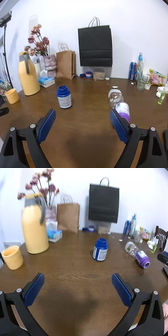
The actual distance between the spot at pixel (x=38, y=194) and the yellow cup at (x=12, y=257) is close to 29.9 cm.
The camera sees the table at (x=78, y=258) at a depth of 37.1 cm.
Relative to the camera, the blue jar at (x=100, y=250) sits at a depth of 33.6 cm.
